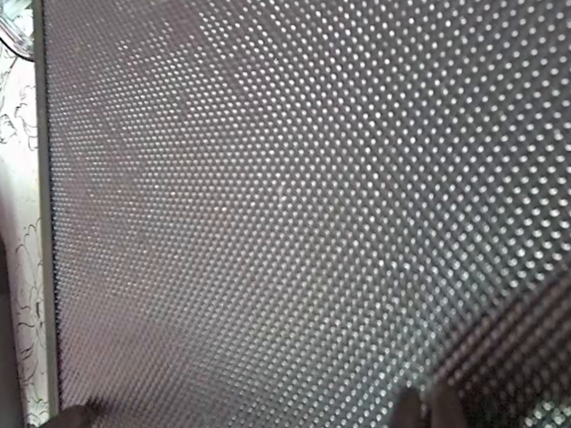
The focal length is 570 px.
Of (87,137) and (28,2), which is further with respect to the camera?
(28,2)

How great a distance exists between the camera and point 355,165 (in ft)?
0.37

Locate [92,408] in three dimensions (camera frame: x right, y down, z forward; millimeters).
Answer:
(-54, 52, 207)

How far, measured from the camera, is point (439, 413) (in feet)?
0.29

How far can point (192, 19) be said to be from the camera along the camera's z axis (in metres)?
0.15

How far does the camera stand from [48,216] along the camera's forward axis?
219 millimetres

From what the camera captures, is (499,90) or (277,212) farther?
(277,212)

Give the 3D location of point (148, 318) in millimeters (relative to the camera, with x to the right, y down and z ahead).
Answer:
(-34, 24, 176)

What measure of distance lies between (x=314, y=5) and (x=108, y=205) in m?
0.10

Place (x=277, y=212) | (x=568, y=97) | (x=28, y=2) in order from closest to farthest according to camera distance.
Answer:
(x=568, y=97), (x=277, y=212), (x=28, y=2)

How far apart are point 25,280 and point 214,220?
0.32 metres

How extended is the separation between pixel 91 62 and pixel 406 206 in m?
0.12

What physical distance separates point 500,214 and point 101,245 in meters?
0.14

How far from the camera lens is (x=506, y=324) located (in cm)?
9.3

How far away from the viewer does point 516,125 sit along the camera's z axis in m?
0.09

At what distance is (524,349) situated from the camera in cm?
9.1

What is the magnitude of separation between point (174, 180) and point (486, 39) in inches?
3.78

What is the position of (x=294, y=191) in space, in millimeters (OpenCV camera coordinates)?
(3, -5, 126)

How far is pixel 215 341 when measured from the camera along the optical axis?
0.504 ft

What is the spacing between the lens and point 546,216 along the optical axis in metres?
0.09

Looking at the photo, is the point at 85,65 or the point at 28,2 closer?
the point at 85,65

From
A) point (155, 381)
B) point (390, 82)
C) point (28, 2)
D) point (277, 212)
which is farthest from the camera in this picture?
point (28, 2)

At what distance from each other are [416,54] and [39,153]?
0.16m
